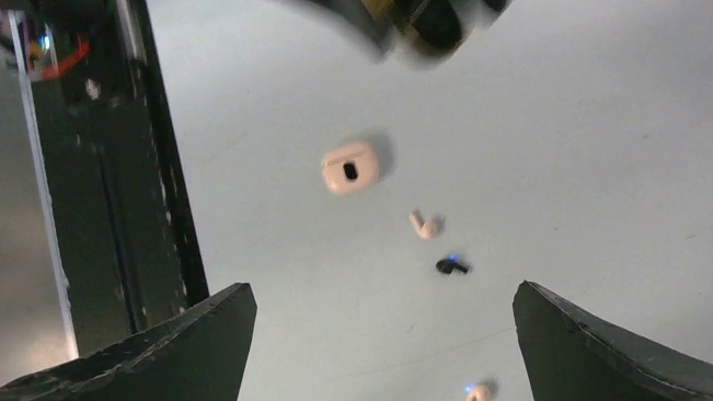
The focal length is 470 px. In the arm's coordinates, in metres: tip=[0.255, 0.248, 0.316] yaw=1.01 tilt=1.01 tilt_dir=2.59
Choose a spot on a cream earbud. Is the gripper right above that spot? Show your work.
Cream earbud: at (425, 227)
Spot straight below the gripper: (392, 293)
Gap right in the picture ≈ 0.031 m
Gap up in the picture ≈ 0.063 m
Picture right, in the arm's axes = (cos(yaw), sin(yaw)) = (cos(1.01), sin(1.01)) = (0.532, 0.847)
Picture up, in the arm's axes = (-sin(yaw), cos(yaw)) = (-0.847, 0.532)
Move = gap right * picture right + gap up * picture up = 0.031 * (0.532, 0.847) + 0.063 * (-0.847, 0.532) = (-0.037, 0.060) m
Target = tip + move = (0.255, 0.248) + (-0.037, 0.060) = (0.218, 0.308) m
Distance to move = sqrt((-0.037)^2 + 0.060^2) = 0.070 m
Lined up (within 0.02 m)? 0.070 >= 0.02, so no
